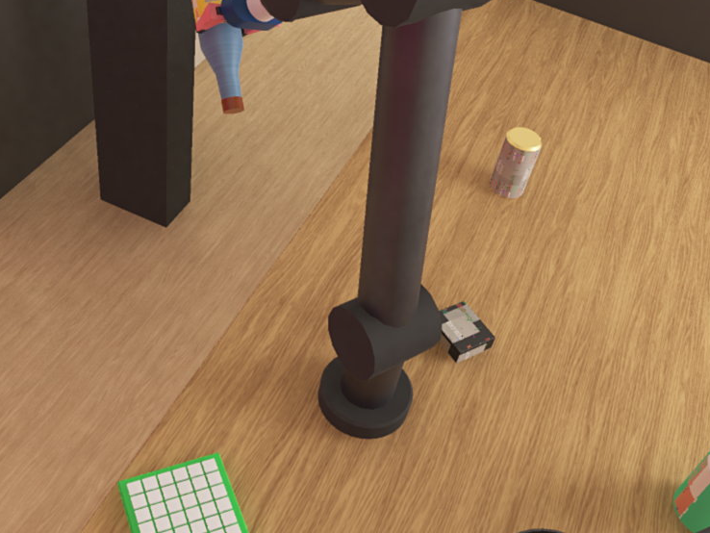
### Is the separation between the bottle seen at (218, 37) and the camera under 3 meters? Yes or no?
Yes

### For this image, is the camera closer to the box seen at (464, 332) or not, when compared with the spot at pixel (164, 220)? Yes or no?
Yes

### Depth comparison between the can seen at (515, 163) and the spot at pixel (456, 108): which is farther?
The spot at pixel (456, 108)

